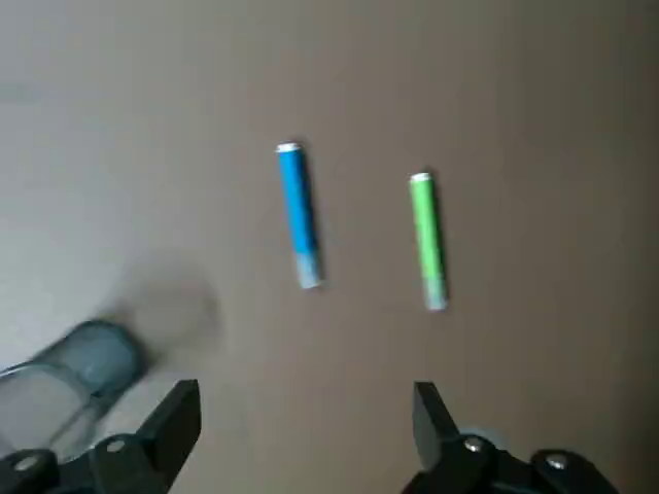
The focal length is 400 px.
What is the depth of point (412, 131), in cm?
36.4
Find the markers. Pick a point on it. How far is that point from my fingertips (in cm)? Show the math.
Where the fingertips would meet: pixel (309, 388), depth ≈ 15.6 cm
Markers: pixel (300, 215), depth ≈ 37.0 cm
Forward = object depth − fingertip depth = 37.0 − 15.6 = 21.4 cm
Right of the fingertips ≈ -2.0 cm
Down from the fingertips ≈ -8.5 cm
Straight-line distance = √(forward² + right² + down²) = √(21.4² + (-2.0)² + (-8.5)²) = 23.1 cm
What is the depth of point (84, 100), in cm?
34.9
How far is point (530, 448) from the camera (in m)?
0.435
